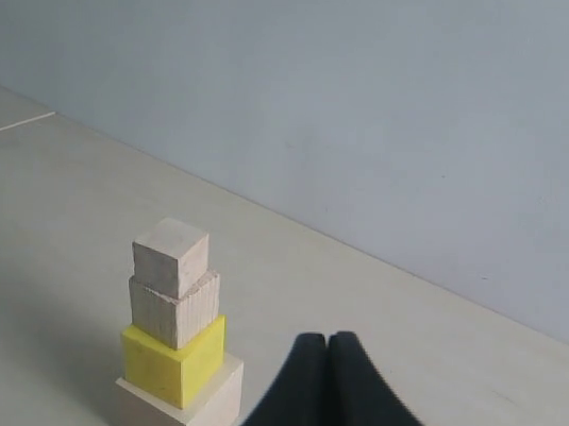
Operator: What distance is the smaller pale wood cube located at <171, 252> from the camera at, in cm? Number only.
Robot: 37.6
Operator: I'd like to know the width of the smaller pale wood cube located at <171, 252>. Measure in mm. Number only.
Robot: 60
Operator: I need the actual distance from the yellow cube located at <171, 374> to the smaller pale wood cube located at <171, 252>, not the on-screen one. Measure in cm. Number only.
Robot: 11.2
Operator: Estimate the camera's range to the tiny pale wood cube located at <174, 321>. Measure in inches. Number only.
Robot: 15.7
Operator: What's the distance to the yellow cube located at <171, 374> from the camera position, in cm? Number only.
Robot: 42.3
